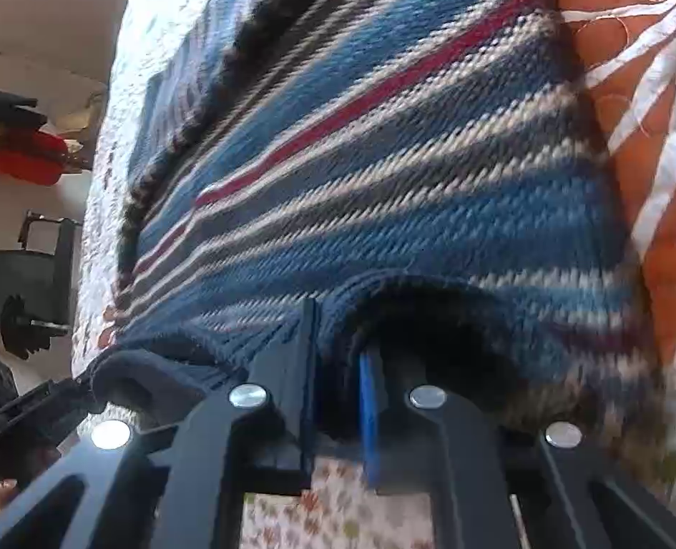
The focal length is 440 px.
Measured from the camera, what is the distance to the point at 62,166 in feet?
6.83

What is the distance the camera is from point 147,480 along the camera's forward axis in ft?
0.23

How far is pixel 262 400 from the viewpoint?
84mm

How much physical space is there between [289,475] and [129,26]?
3.982 ft

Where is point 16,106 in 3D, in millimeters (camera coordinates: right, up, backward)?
(-1638, 779, -1664)

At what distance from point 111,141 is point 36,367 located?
2.00m

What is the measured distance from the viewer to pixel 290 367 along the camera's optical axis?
0.324ft

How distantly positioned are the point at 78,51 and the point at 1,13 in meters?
0.64

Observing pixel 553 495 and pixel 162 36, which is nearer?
pixel 553 495

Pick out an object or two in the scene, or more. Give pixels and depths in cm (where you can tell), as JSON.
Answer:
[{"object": "sweater", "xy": [370, 139]}, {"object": "black chair", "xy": [20, 274], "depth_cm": 189.8}]

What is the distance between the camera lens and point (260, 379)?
3.78 inches

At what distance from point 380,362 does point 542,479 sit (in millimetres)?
45

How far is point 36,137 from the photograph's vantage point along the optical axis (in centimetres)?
190.3

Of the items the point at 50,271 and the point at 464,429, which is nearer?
the point at 464,429

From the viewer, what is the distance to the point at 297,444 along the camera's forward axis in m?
0.08

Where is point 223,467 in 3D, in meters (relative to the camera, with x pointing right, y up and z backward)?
(-0.019, -0.033, -0.067)

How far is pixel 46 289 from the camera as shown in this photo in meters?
1.91

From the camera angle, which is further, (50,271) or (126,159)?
(50,271)
